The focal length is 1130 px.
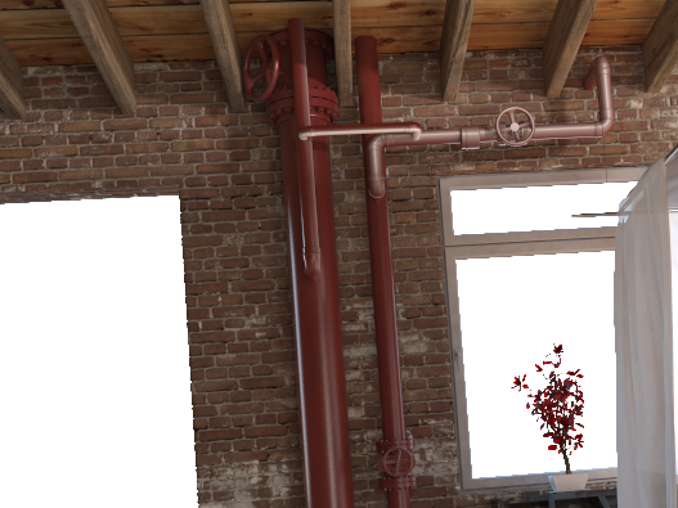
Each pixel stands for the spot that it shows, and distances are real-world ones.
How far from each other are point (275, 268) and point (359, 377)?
2.48 ft

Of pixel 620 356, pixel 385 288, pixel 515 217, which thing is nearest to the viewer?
pixel 620 356

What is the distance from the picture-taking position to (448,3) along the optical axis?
5942 mm

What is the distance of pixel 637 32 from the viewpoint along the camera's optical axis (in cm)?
646

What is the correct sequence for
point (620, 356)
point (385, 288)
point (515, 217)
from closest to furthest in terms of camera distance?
point (620, 356), point (385, 288), point (515, 217)

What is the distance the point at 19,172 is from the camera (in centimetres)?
651

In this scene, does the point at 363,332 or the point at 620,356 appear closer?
the point at 620,356

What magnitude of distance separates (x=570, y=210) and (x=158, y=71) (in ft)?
7.90

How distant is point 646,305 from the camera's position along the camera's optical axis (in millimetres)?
4561

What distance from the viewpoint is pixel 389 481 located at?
583 cm

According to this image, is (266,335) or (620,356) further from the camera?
(266,335)

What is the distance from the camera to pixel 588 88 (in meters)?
6.53

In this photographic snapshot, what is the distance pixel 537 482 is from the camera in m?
6.16

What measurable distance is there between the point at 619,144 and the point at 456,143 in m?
1.04

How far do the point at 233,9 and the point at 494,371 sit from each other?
2.33 m

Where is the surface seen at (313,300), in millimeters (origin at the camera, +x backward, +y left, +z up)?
(-6014, 132, -244)

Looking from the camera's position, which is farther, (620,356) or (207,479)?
(207,479)

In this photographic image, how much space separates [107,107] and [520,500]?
3107mm

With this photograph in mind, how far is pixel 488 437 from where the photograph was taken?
624cm

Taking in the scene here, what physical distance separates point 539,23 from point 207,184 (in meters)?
2.01

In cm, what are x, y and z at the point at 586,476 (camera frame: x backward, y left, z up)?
(-583, -130, -117)

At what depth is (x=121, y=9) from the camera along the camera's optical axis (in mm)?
6033

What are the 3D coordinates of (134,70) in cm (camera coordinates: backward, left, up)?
(-662, 110, 98)
